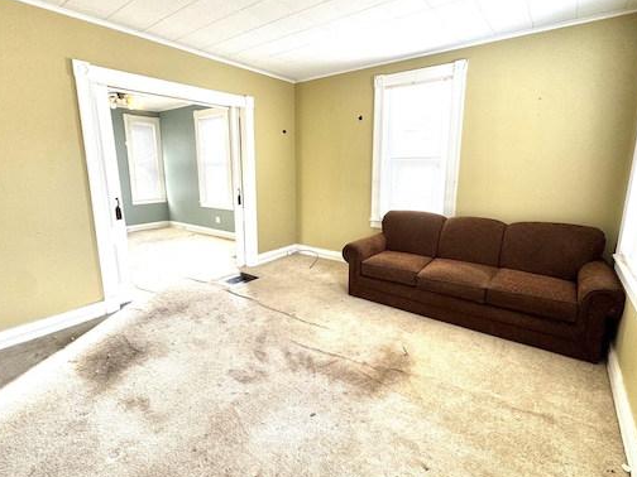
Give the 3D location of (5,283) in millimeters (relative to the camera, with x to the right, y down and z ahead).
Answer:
(-2405, 341, 2400)

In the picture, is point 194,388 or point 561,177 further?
point 561,177

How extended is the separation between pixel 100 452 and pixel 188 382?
57 centimetres

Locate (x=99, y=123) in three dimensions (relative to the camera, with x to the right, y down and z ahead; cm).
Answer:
(-190, -100, 269)

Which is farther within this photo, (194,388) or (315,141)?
(315,141)

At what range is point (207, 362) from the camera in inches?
90.1

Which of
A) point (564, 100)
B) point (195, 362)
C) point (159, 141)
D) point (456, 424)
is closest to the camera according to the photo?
point (456, 424)

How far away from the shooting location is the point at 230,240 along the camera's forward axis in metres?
6.03

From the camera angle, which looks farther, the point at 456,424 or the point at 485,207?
the point at 485,207

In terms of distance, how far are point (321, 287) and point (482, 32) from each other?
2.96 meters

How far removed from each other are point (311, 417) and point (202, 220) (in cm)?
548

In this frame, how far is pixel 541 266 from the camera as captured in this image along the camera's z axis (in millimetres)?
2866

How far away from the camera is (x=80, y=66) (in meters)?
2.52

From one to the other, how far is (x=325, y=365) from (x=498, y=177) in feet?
8.26

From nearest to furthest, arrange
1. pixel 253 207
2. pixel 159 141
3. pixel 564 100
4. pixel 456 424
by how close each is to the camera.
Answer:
pixel 456 424 < pixel 564 100 < pixel 253 207 < pixel 159 141

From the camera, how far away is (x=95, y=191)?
2.74 meters

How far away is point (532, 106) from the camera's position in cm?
301

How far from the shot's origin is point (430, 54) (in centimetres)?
347

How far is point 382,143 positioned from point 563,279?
231 cm

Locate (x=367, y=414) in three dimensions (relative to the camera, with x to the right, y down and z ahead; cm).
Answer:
(27, 98, 183)

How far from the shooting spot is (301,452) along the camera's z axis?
5.16 ft

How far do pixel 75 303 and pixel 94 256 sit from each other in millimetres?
432

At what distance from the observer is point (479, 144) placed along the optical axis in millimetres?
3315
